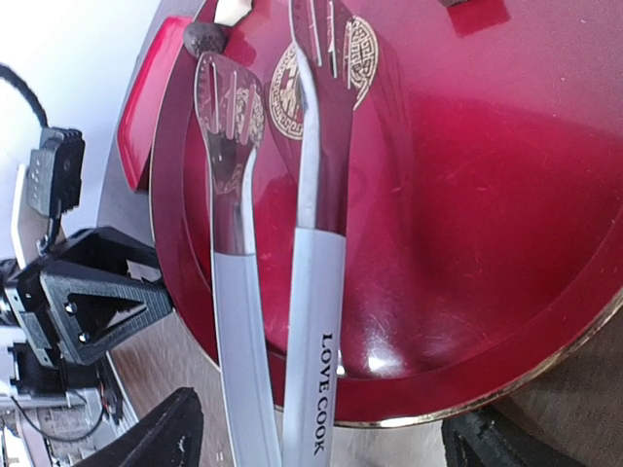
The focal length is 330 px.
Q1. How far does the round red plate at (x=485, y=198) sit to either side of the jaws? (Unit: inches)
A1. Right: 2 in

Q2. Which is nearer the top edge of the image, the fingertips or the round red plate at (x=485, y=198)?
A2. The round red plate at (x=485, y=198)

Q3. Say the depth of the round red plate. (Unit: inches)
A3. 4 in

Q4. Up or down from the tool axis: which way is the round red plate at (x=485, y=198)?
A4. Up

